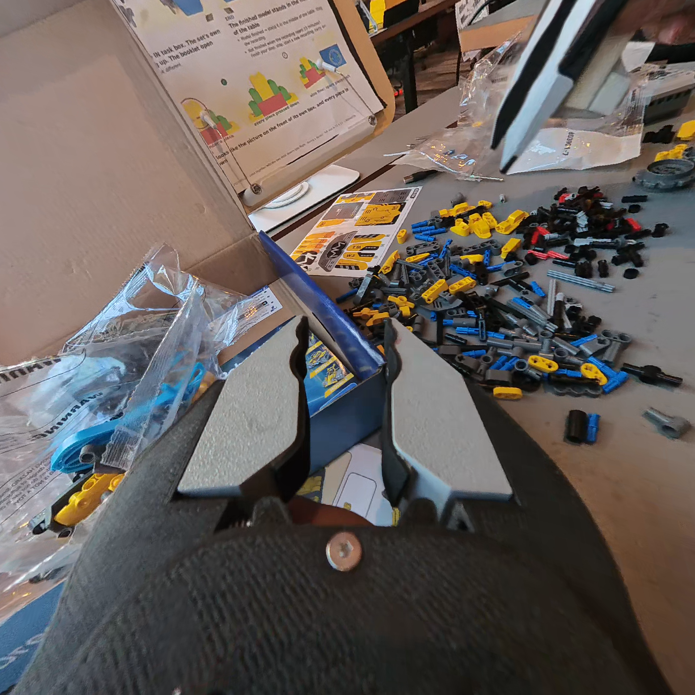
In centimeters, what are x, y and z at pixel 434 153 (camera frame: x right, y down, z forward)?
(10.1, -22.6, 34.0)

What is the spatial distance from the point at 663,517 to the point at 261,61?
1.706ft

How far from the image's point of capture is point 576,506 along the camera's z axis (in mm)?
60

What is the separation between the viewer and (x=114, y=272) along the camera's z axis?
28.0 centimetres

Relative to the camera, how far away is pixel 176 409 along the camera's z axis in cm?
18.6

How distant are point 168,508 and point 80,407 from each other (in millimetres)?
239

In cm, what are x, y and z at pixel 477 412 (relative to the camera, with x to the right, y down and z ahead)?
(3.7, 1.8, 8.2)

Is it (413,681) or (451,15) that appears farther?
(451,15)

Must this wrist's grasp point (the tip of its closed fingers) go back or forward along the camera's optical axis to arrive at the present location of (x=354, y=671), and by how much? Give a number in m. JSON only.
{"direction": "back", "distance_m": 0.114}

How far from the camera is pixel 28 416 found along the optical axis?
23.5 cm

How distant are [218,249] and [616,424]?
34.2 centimetres

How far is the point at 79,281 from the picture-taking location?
0.27 metres

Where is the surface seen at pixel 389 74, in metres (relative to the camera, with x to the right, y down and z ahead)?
(0.350, -2.272, 2.423)

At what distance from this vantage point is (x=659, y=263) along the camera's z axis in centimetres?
21.2

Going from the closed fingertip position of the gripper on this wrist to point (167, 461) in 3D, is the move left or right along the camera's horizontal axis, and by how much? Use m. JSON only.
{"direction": "left", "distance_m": 0.042}

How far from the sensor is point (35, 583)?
14.5 centimetres

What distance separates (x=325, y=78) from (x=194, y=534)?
496 millimetres

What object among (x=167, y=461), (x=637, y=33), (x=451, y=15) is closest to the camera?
(x=167, y=461)

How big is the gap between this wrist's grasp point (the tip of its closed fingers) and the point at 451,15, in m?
4.79

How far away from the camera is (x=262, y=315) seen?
30.2 cm

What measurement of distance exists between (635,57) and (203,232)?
0.49 m

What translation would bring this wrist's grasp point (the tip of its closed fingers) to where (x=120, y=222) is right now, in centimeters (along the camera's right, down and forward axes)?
(-21.5, -10.3, 12.4)

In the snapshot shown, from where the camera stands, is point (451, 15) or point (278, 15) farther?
point (451, 15)

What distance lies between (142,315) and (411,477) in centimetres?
27.3

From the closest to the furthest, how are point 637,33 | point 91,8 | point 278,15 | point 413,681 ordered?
point 413,681, point 91,8, point 278,15, point 637,33

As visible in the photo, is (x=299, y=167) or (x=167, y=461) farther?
(x=299, y=167)

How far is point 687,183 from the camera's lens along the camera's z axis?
0.802 ft
